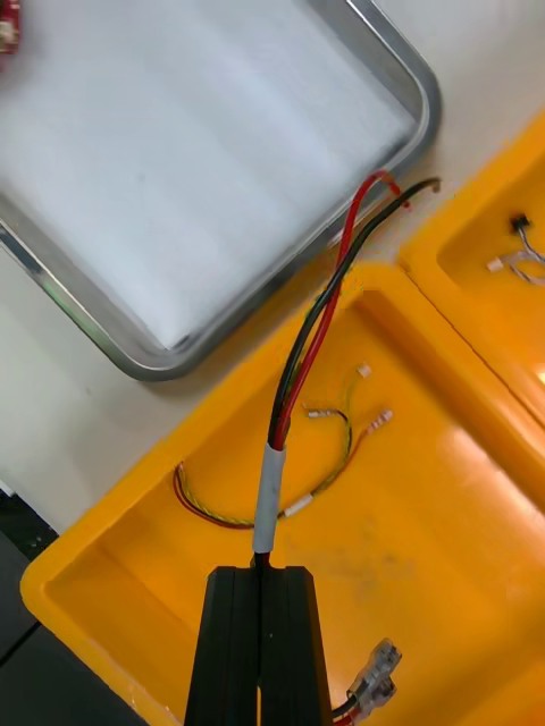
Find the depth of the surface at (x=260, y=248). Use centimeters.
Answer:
It's about 30 cm away.
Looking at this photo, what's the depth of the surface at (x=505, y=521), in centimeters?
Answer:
Looks like 32 cm.
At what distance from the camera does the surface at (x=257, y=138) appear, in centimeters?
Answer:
About 29 cm from the camera.
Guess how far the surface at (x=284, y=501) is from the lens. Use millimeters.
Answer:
That's 328 mm.
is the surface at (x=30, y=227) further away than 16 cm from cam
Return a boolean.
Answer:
True
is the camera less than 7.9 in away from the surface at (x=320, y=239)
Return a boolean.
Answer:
False
